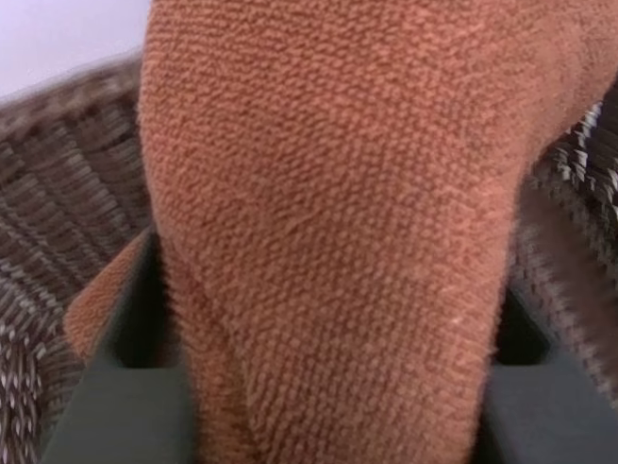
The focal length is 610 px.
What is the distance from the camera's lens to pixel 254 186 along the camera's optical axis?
6.9 centimetres

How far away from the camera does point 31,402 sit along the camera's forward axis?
238 millimetres

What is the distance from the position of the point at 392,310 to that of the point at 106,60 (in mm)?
160

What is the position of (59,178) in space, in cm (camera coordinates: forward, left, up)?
(20.1, 8.6, 1.8)

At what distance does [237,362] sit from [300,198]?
2.3 centimetres

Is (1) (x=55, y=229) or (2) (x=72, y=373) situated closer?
(1) (x=55, y=229)

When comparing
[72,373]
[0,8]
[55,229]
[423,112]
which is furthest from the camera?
[72,373]

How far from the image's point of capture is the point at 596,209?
23.4 centimetres

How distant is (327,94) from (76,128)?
0.144 metres

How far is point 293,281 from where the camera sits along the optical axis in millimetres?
71

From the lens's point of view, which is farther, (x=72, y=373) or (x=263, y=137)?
(x=72, y=373)

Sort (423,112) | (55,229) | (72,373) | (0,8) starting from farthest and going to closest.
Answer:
(72,373) > (55,229) > (0,8) > (423,112)

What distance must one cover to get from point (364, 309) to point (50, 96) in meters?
0.154

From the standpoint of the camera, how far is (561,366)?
0.277 ft

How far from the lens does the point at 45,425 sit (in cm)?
23.4

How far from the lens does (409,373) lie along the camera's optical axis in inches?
2.78

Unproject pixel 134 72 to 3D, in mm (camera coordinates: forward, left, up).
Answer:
(180, 54, 49)

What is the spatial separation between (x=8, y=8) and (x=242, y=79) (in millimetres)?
142

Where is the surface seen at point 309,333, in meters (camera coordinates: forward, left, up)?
(0.071, 0.000, -0.012)

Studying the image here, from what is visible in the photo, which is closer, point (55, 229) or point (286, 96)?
point (286, 96)

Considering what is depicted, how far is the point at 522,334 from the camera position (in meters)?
0.092

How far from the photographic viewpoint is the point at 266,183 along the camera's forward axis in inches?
2.70
